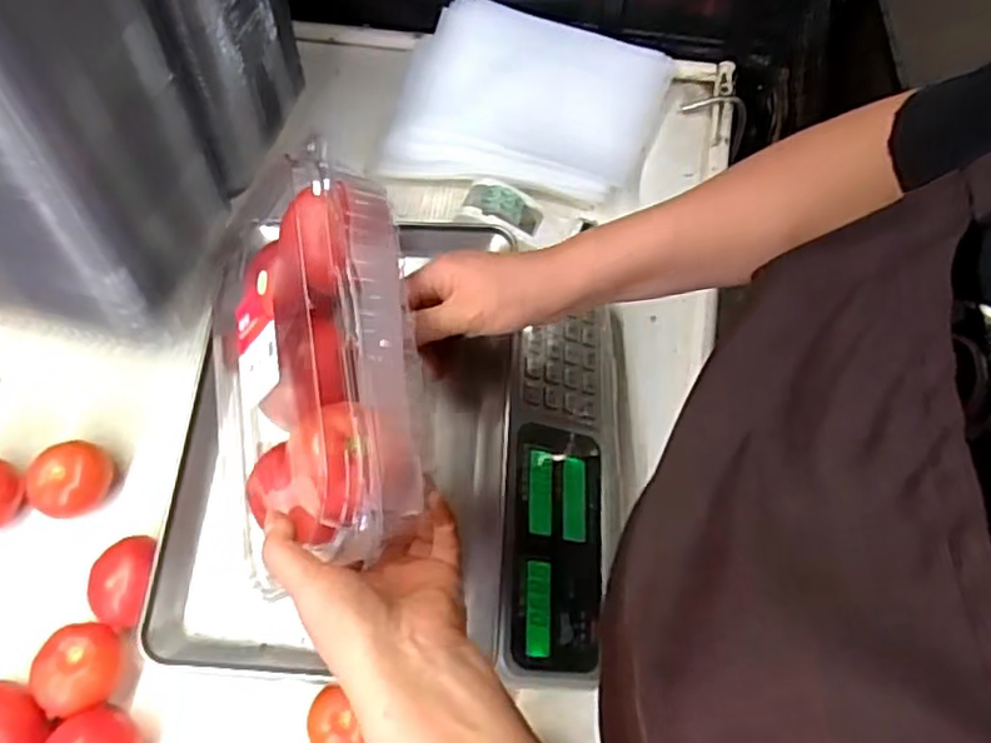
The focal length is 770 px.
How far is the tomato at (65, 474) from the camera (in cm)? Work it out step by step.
Edge pixels: (23, 479), (117, 479)
Physical size ≈ 8.2 cm
Size in pixels = 117 − 23 = 94 px
Distance = focal length × physical size / size in pixels = 770 × 8.2 / 94 = 67.2 cm
